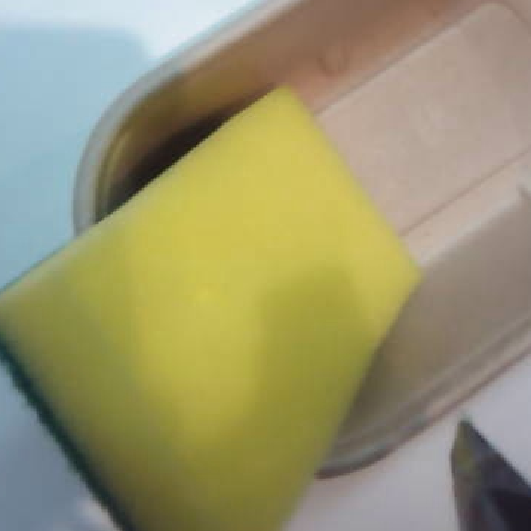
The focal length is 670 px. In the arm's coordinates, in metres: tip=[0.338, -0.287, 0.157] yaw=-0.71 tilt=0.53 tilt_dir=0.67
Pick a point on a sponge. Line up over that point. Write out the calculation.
Sponge: at (193, 344)
Where the gripper would land: (209, 378)
Gap right in the image ≈ -0.004 m
Gap up in the image ≈ 0.006 m
Image right, in the arm's axes = (cos(yaw), sin(yaw)) = (cos(-0.71), sin(-0.71)) = (0.758, -0.652)
Image up, in the arm's axes = (-sin(yaw), cos(yaw)) = (0.652, 0.758)
Move = gap right × image right + gap up × image up = -0.004 × (0.758, -0.652) + 0.006 × (0.652, 0.758) = (0.001, 0.007) m
New position = tip + move = (0.338, -0.287) + (0.001, 0.007) = (0.339, -0.280) m
Length of the move = √(0.001² + 0.007²) = 0.007 m
Already lined up (within 0.02 m)? 0.007 < 0.02, so yes
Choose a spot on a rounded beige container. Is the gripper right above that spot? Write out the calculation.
Rounded beige container: at (515, 58)
Where the gripper would land: (209, 378)
Gap right in the image ≈ 0.101 m
Gap up in the image ≈ 0.087 m
Image right, in the arm's axes = (cos(yaw), sin(yaw)) = (cos(-0.71), sin(-0.71)) = (0.758, -0.652)
Image up, in the arm's axes = (-sin(yaw), cos(yaw)) = (0.652, 0.758)
Move = gap right × image right + gap up × image up = 0.101 × (0.758, -0.652) + 0.087 × (0.652, 0.758) = (0.133, 0.000) m
New position = tip + move = (0.338, -0.287) + (0.133, 0.000) = (0.471, -0.287) m
Length of the move = √(0.133² + 0.000²) = 0.133 m
Lined up (within 0.02 m)? 0.133 ≥ 0.02, so no
